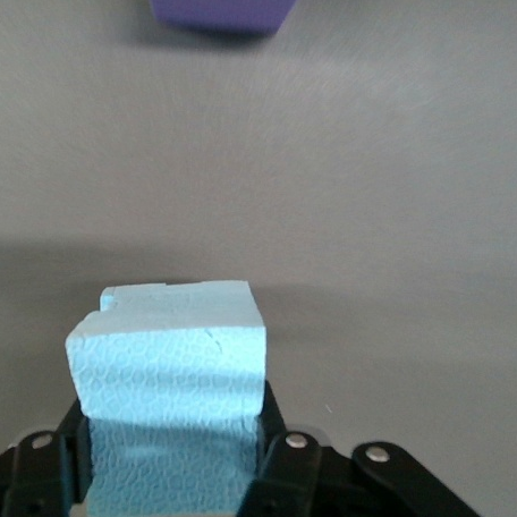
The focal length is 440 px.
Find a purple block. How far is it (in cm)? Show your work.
Pixel: (215, 5)
Edges: (152, 6), (291, 6)
Size in the image = 291 - 152 = 139 px
Real size ~ 6.2 cm
Distance = focal length * real size / size in the image = 440 * 6.2 / 139 = 19.6 cm
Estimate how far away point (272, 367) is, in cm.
25.5
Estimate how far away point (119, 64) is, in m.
0.222
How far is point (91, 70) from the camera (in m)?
0.222
